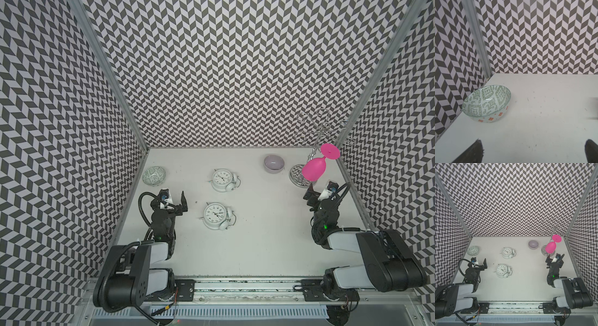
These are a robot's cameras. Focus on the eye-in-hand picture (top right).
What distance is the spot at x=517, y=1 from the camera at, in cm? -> 38.7
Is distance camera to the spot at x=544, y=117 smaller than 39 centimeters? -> Yes.
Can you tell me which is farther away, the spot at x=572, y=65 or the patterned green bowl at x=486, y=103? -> spot at x=572, y=65
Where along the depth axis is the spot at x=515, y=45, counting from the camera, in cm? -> 46.6
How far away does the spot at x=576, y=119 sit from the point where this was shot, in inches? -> 10.1
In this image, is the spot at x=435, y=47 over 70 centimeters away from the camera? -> No.
